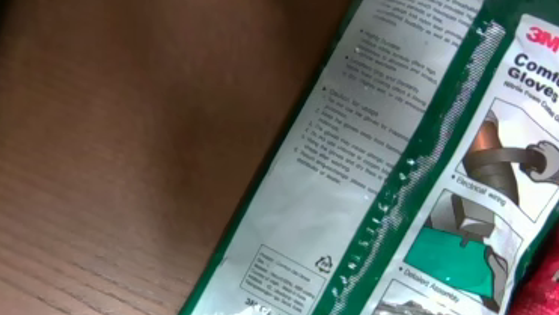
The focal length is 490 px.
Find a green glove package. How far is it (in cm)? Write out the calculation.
Pixel: (412, 196)
Endpoints: (274, 149), (520, 278)
Span in pixels = √((520 - 274)² + (278 - 149)²) = 278 px
Physical span ≈ 13.0 cm
Depth = focal length · physical span / span in pixels = 490 · 13.0 / 278 = 22.9 cm
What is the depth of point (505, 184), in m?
0.222
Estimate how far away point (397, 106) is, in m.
0.227
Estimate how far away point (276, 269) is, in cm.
22.7
